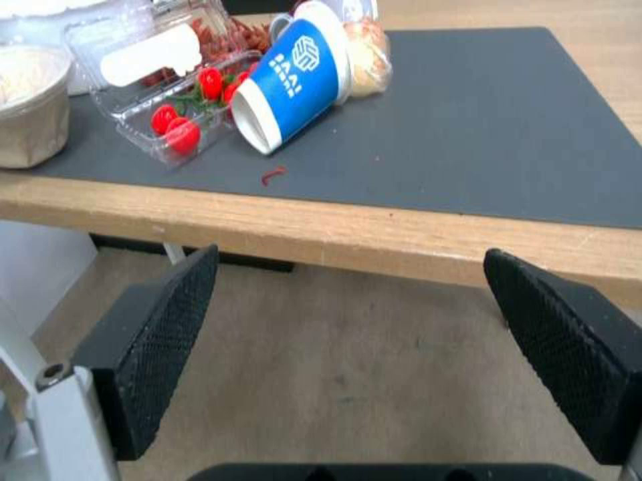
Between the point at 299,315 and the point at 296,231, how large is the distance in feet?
2.878

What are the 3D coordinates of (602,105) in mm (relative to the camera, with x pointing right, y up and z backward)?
(277, 101, -314)

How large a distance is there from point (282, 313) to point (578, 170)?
950mm

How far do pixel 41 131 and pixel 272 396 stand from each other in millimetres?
757

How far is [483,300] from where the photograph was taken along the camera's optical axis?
1.090 m

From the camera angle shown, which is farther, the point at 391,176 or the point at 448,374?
the point at 448,374

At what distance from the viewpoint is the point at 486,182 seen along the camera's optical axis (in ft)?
0.850

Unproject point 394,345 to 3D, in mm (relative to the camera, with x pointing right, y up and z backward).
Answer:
(230, -239, -1010)

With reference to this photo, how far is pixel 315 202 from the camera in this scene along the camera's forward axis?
0.881ft

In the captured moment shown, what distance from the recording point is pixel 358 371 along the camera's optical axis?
967 mm

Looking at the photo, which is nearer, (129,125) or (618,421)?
(618,421)

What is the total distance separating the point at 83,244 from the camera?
1.327 metres

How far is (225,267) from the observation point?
4.178 feet

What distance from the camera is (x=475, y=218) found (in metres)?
0.235

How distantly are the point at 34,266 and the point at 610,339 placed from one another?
4.988ft

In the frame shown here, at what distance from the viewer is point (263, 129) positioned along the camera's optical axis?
0.984ft

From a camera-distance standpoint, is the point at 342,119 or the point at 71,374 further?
the point at 342,119

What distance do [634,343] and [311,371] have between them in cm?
95.2

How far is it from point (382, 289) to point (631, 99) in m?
0.863

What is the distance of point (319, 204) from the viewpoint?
265 millimetres

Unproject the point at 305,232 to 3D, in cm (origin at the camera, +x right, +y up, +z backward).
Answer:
(-1.2, 0.6, -24.6)

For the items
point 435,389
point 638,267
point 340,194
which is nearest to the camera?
point 638,267

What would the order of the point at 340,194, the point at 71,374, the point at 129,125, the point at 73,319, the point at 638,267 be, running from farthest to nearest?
the point at 73,319 > the point at 129,125 > the point at 340,194 > the point at 638,267 > the point at 71,374
